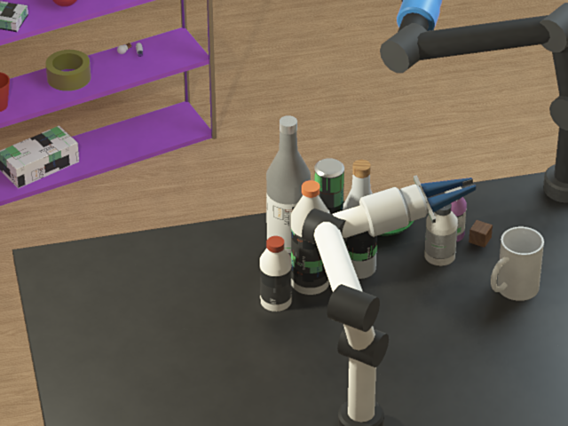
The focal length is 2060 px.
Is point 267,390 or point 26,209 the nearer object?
point 267,390

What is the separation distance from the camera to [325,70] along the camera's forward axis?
556.0 cm

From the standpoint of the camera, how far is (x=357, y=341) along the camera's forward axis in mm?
3166

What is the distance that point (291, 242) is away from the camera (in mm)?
3538

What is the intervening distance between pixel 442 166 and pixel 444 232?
5.463 feet

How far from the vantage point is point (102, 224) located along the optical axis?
507.0cm

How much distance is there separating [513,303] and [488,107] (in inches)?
75.68

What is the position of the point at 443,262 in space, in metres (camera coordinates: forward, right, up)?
(3.633, 0.281, -0.087)

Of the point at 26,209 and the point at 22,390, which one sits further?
the point at 26,209

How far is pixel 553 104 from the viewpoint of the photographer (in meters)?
3.657

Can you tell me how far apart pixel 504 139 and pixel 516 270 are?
1.832 metres

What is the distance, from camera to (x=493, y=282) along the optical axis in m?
3.521

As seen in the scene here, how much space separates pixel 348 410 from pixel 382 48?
2.216ft

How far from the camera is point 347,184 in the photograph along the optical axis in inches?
204.25

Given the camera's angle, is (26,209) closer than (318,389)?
No

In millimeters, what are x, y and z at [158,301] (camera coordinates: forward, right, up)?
(3569, -218, -153)

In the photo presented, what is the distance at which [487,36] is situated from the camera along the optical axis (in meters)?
3.579
